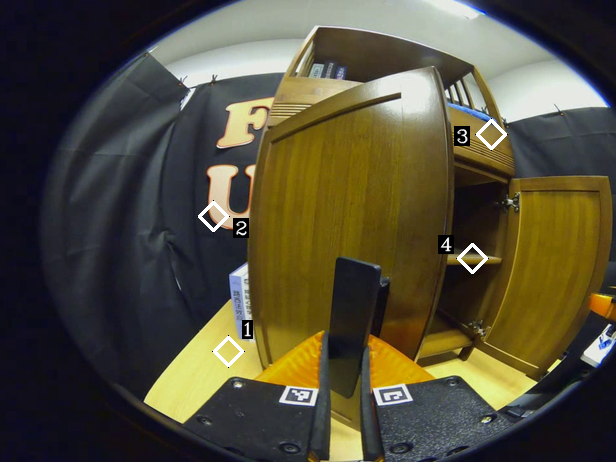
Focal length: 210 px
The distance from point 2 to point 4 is 97.1 centimetres.
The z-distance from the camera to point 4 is 33.6 centimetres.
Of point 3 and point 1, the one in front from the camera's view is point 3.
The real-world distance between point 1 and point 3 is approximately 97.5 centimetres.
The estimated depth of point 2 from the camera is 88.1 centimetres.
